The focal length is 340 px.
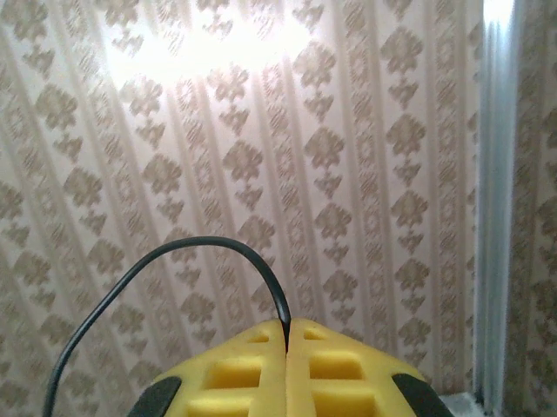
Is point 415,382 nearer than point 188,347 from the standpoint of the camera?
Yes

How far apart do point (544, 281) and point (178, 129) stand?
2.079ft

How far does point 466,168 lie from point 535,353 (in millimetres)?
337

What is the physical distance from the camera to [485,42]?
53.4 cm

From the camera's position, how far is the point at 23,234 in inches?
23.78

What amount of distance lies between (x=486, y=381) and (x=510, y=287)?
235 mm

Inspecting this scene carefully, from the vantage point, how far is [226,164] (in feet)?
1.915

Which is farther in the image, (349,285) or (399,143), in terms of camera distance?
(349,285)

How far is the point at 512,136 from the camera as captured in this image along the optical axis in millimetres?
541

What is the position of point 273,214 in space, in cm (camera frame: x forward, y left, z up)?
(61.2, 1.3, -1.1)

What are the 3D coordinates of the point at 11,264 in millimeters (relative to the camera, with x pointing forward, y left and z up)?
(620, 497, -104)

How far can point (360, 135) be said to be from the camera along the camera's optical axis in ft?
1.892

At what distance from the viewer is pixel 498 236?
1.973 feet

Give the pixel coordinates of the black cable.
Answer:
(210, 241)

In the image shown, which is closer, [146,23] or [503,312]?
[146,23]

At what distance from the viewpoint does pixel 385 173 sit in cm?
59.7

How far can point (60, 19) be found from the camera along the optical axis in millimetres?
511

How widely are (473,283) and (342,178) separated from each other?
34.7cm
